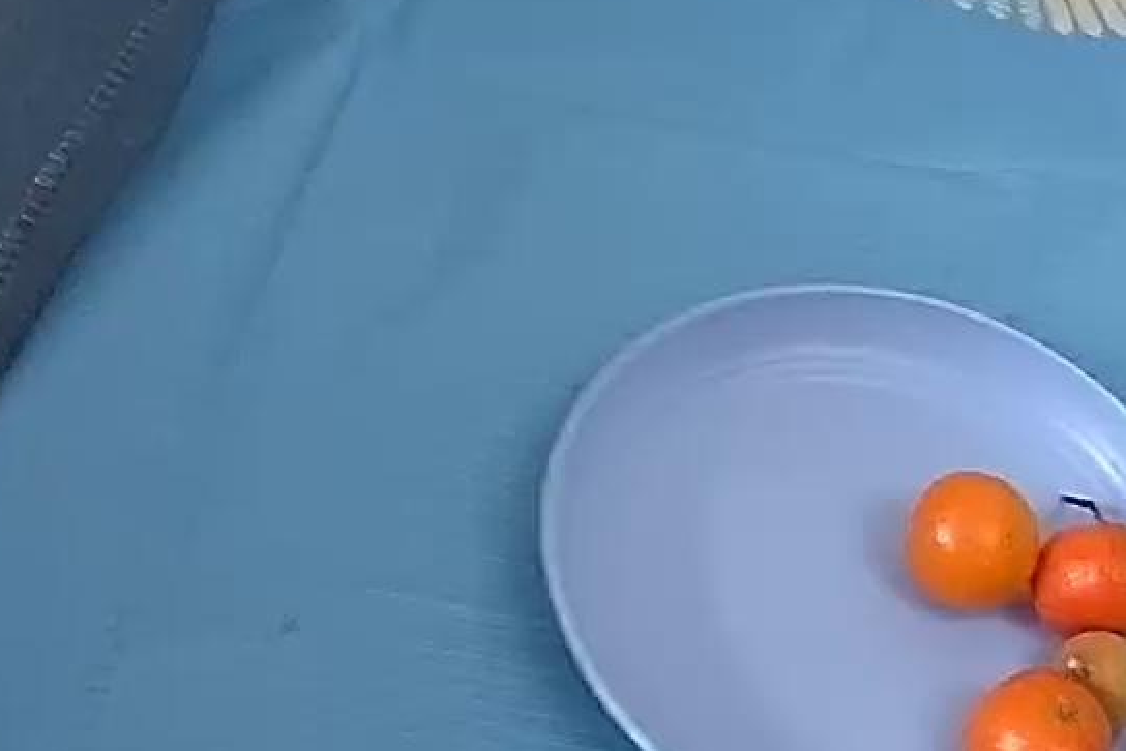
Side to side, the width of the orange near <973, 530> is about 3.7cm.
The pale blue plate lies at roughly 43.7cm from the camera.
